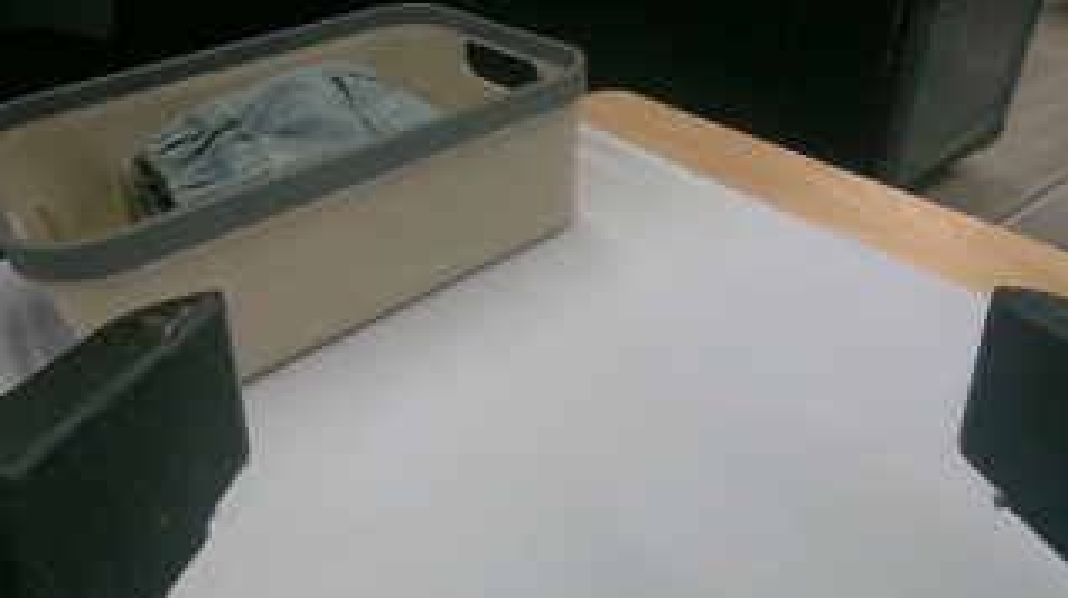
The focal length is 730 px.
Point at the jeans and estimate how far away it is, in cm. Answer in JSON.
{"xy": [267, 125], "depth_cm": 37.0}
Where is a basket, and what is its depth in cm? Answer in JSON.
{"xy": [344, 233], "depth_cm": 30.9}
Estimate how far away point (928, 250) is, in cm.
40.4
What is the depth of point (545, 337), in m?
0.335
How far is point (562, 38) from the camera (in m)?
1.424
